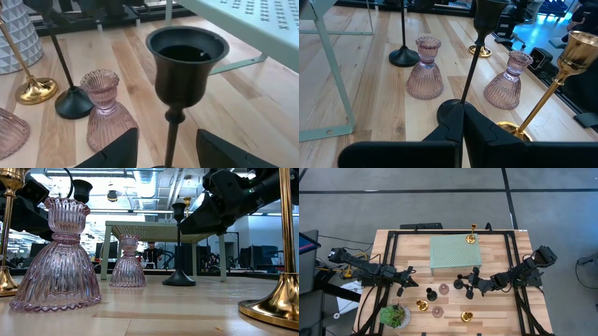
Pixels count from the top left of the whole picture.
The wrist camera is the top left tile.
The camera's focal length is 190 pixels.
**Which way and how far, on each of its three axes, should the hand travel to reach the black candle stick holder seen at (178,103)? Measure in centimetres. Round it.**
right: 0 centimeters, then up: 3 centimeters, then back: 2 centimeters

